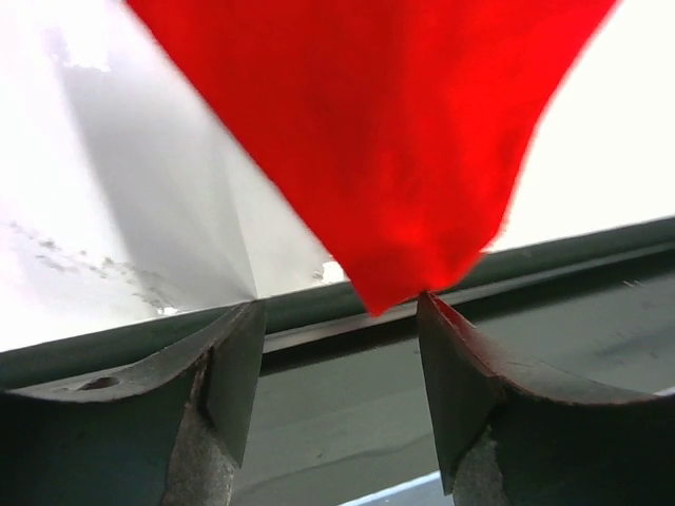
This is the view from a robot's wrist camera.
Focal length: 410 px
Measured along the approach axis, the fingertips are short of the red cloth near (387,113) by 0.019m.
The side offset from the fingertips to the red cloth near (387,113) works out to 0.014m to the right.
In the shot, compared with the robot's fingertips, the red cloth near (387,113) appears higher.
